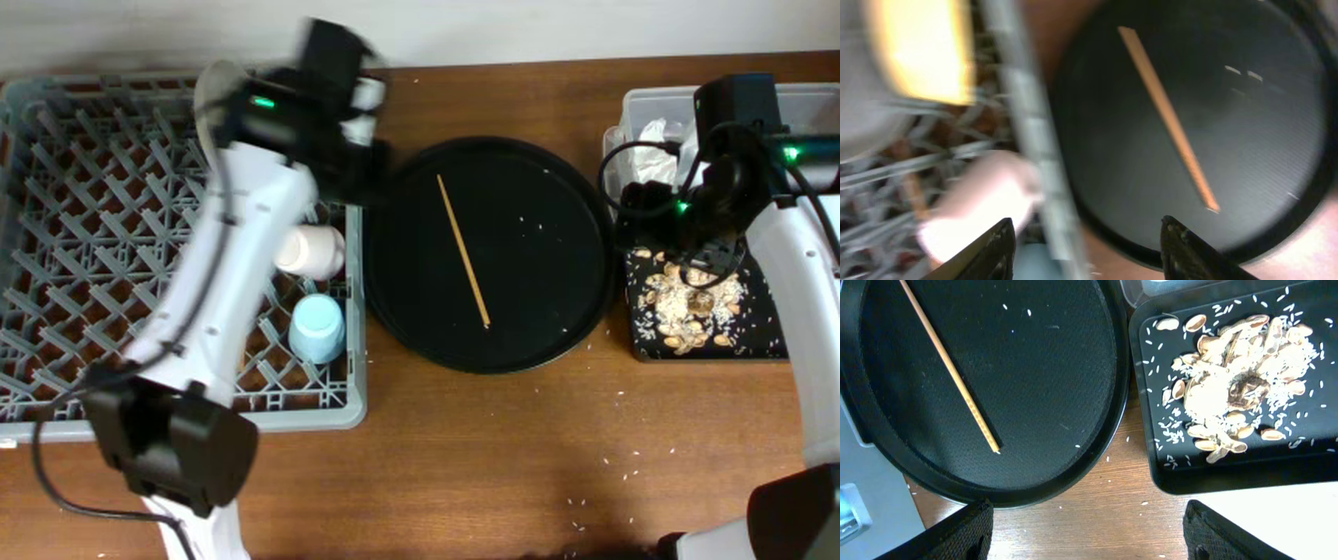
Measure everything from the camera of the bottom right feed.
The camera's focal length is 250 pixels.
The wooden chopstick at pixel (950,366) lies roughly 0.285m from the fingertips.
